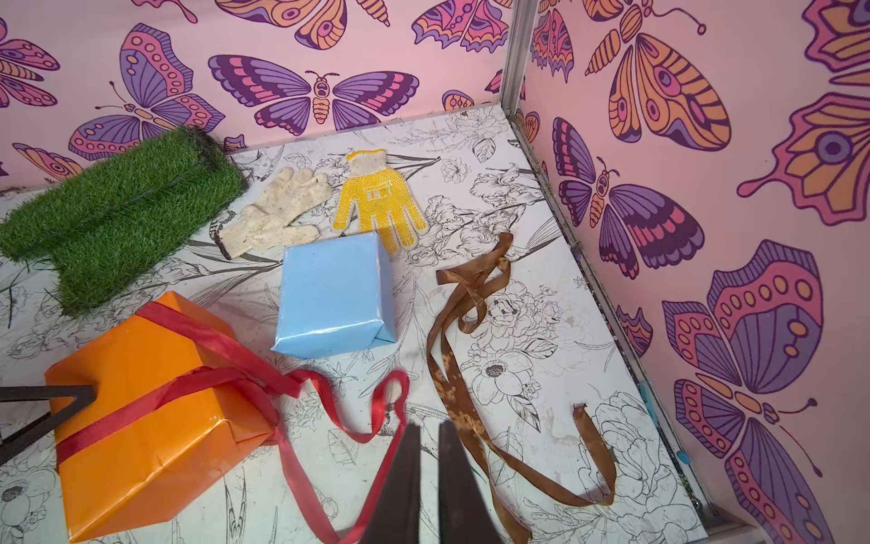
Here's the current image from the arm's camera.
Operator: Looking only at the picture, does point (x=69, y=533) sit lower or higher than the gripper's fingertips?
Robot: Lower.
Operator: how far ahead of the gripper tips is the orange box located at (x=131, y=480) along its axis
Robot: ~0.104 meters.
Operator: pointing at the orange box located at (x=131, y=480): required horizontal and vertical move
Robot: Left 0.273 meters and down 0.201 meters.
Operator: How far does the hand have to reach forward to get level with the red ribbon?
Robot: ~0.216 meters.
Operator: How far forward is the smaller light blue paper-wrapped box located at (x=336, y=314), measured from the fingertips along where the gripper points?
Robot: ~0.247 meters.
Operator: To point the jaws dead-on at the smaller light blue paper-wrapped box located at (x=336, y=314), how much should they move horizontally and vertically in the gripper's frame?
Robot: Left 0.113 meters and down 0.127 meters.
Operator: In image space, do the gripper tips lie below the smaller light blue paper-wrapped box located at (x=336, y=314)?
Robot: Yes.
